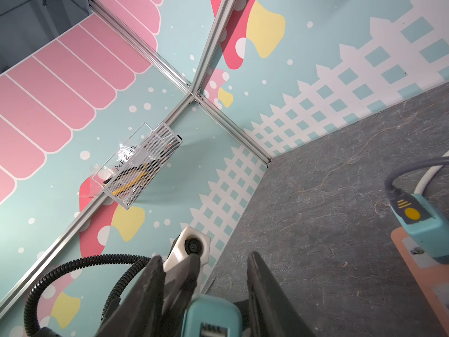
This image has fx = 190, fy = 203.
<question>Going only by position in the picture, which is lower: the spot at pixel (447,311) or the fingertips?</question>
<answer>the spot at pixel (447,311)</answer>
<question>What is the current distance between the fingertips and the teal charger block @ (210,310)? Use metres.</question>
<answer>0.016 metres</answer>
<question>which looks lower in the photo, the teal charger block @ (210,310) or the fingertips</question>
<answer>the teal charger block @ (210,310)</answer>
